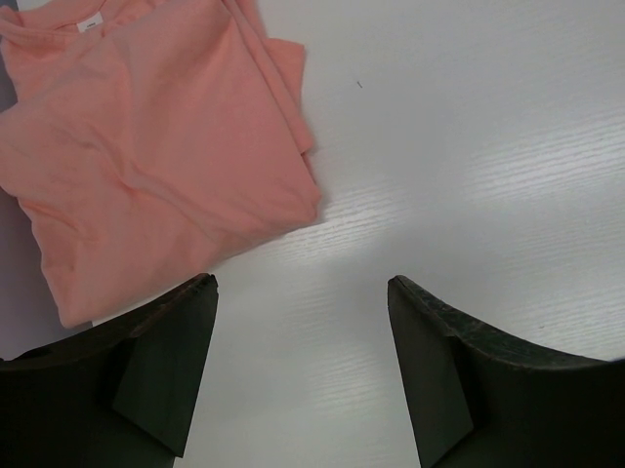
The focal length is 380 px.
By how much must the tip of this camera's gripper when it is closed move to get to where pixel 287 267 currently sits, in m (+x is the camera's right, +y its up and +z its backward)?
(-0.016, -0.006, -0.158)

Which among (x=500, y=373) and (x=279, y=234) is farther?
(x=279, y=234)

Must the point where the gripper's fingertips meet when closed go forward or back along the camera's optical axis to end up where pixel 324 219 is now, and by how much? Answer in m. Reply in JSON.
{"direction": "forward", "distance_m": 0.152}

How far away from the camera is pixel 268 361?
0.311 metres

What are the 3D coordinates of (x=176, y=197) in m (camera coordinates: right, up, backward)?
(-0.104, 0.032, -0.286)

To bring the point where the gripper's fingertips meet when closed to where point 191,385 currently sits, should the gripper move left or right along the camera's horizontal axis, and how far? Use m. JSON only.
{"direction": "left", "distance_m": 0.034}

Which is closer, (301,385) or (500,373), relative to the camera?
(500,373)

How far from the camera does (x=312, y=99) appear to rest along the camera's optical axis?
0.302 meters

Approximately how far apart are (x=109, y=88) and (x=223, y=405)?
270 millimetres

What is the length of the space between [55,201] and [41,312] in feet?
0.331

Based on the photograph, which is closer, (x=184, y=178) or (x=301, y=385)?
(x=184, y=178)

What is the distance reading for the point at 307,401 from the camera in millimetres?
306

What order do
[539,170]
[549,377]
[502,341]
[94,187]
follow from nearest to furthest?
[549,377], [502,341], [539,170], [94,187]

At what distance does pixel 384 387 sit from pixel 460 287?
9.7 centimetres

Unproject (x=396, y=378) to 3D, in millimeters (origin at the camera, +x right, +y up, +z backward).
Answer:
(63, -107, -293)

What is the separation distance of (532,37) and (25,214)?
1.406ft

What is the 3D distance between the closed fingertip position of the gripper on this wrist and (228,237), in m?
0.145

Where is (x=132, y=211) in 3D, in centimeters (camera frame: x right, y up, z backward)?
(-14.2, 2.2, -29.4)

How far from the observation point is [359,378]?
0.979 feet

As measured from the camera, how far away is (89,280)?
302 millimetres

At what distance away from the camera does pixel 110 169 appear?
29.7 centimetres

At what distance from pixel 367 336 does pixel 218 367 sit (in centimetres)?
12.8

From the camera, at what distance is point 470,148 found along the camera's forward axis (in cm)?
28.3

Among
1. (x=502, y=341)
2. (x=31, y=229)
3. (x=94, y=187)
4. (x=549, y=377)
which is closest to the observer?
(x=549, y=377)

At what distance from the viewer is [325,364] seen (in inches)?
11.92

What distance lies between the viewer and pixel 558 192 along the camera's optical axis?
0.273 m

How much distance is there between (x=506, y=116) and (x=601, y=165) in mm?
74
